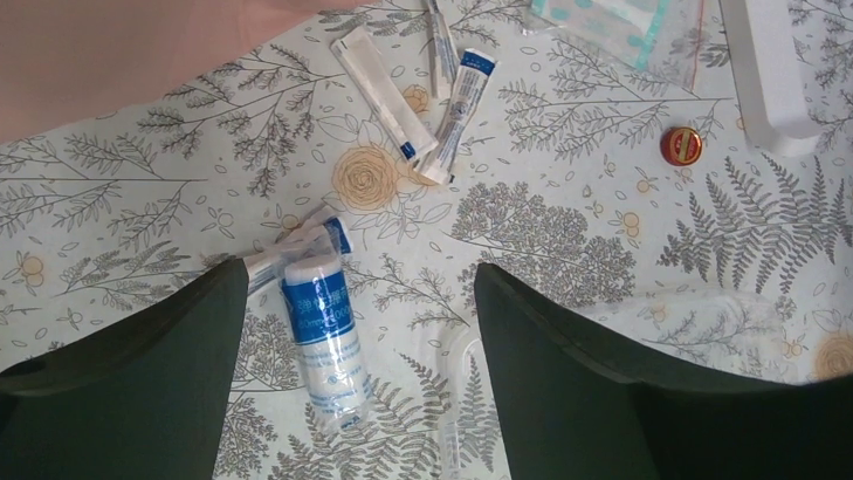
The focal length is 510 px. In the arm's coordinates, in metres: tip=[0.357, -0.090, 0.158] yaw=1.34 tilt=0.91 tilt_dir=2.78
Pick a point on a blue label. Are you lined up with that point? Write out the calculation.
Blue label: at (317, 300)
Spot straight below the gripper: (325, 249)
Offset right in the picture ≈ -0.005 m
Offset up in the picture ≈ -0.026 m
Picture right, in the arm's axes = (cos(yaw), sin(yaw)) = (cos(1.34), sin(1.34)) = (0.229, 0.973)
Picture up, in the arm's axes = (-sin(yaw), cos(yaw)) = (-0.973, 0.229)
Move = offset right · picture right + offset up · picture up = -0.005 · (0.229, 0.973) + (-0.026) · (-0.973, 0.229) = (0.024, -0.011) m
New position = tip + move = (0.357, -0.090) + (0.024, -0.011) = (0.381, -0.101) m
Length of the move = √(0.024² + (-0.011)²) = 0.026 m
Lined up (within 0.02 m)? 0.026 ≥ 0.02, so no
